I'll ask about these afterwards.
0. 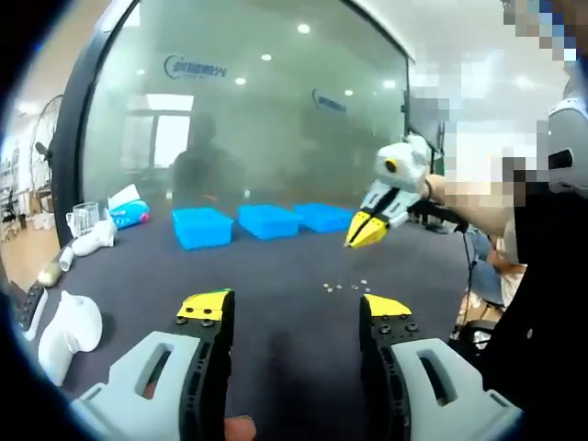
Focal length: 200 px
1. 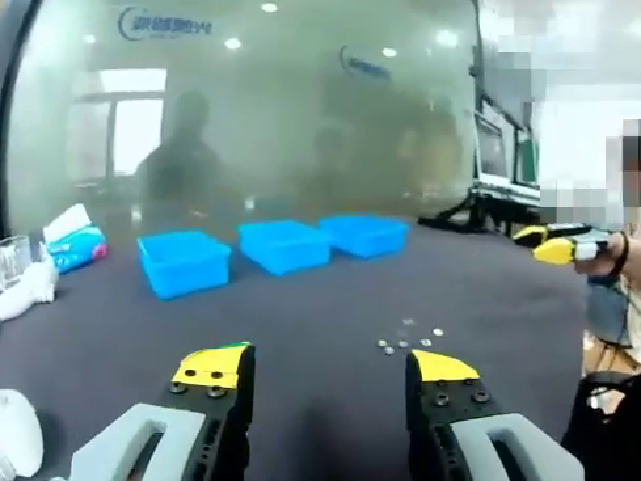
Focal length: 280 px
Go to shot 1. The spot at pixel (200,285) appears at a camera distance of 14.0 inches.
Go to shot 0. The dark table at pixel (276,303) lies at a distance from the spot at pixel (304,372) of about 4.3 inches.
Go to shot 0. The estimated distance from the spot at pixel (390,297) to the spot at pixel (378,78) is 52.9 inches.
